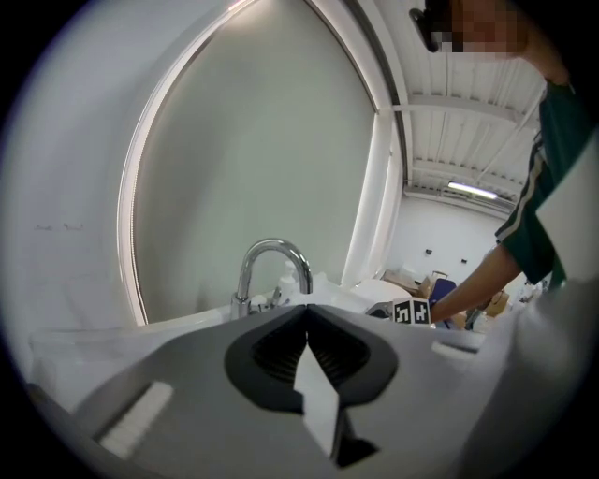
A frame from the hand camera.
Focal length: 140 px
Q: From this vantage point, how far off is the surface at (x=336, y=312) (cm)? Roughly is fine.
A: 9
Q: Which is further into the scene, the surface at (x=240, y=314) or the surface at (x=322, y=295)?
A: surface at (x=322, y=295)
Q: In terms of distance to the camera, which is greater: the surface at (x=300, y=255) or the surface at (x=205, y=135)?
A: surface at (x=205, y=135)
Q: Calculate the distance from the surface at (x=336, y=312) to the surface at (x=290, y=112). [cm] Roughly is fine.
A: 70
